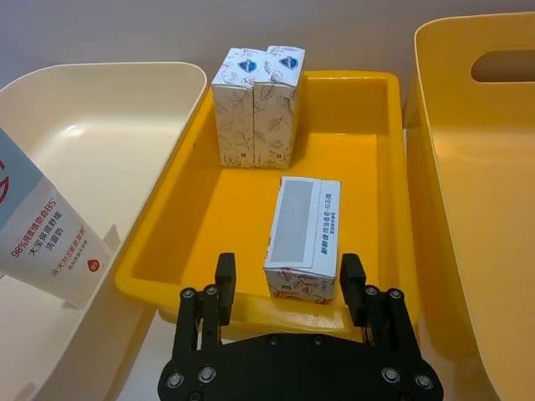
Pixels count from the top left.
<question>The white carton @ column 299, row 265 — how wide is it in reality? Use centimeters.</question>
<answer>3.4cm.</answer>
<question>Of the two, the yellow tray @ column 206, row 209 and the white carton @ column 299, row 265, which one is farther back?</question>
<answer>The yellow tray.</answer>
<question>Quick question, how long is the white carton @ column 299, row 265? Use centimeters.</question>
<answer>6.7cm.</answer>
